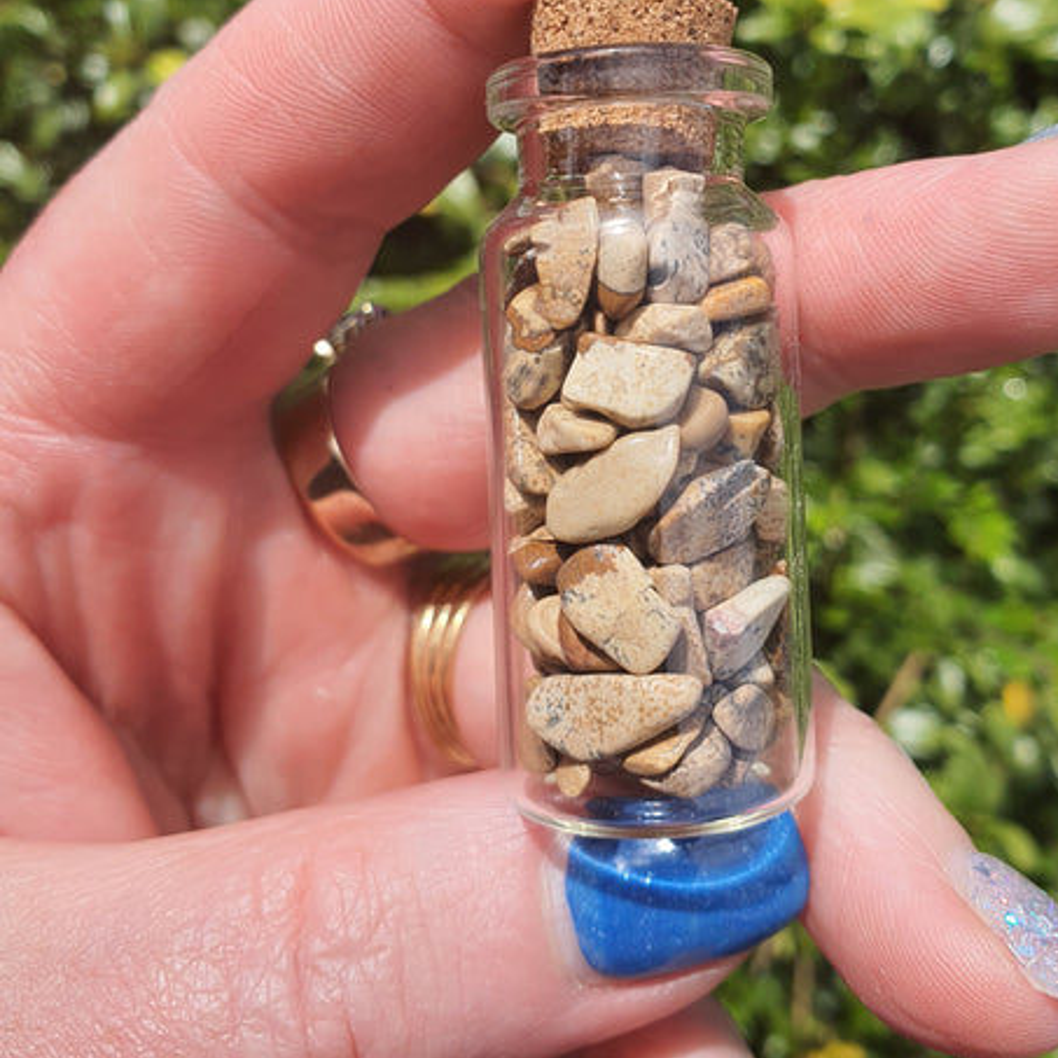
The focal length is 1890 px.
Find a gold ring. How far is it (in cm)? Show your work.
Location: (328, 456)
Opposite edges: (316, 344), (358, 561)
Apparent span = √((358 - 316)² + (561 - 344)²) = 221 px
Actual span ≈ 1.8 cm
Distance from the camera = focal length · actual span / apparent span = 1890 · 1.8 / 221 = 15.4 cm
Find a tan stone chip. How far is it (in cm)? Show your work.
Location: (608, 711)
Opposite edges: (529, 720), (699, 699)
Apparent span = √((699 - 529)² + (720 - 699)²) = 171 px
Actual span ≈ 1.0 cm
Distance from the camera = focal length · actual span / apparent span = 1890 · 1.0 / 171 = 11.1 cm
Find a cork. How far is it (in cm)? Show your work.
Location: (629, 17)
Opposite edges: (533, 19), (736, 12)
Apparent span = √((736 - 533)² + (19 - 12)²) = 203 px
Actual span ≈ 1.3 cm
Distance from the camera = focal length · actual span / apparent span = 1890 · 1.3 / 203 = 12.1 cm
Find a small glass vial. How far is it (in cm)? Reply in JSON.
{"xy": [645, 426], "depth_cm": 11.2}
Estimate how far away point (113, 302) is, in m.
0.135
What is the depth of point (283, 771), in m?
0.153
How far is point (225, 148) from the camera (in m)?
0.133
